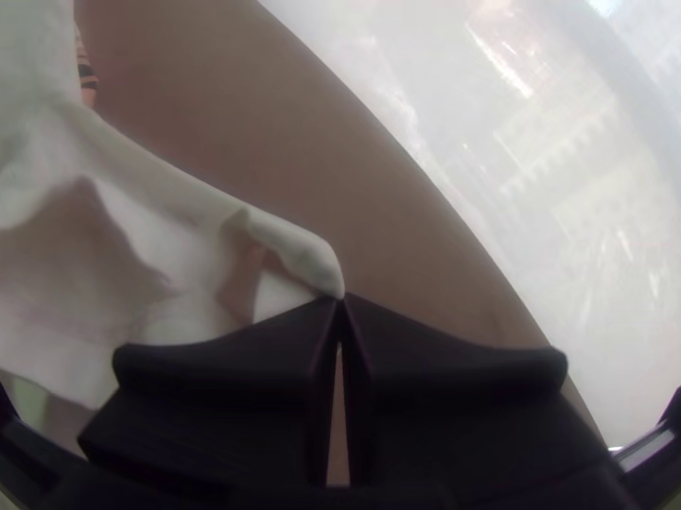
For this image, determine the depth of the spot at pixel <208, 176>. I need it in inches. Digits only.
6.9
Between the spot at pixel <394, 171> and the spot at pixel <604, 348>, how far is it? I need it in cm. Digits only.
32.6
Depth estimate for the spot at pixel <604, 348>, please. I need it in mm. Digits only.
276
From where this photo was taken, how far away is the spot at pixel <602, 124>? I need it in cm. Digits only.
26.8
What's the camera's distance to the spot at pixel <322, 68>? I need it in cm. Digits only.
24.1
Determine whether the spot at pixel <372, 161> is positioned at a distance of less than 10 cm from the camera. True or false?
false
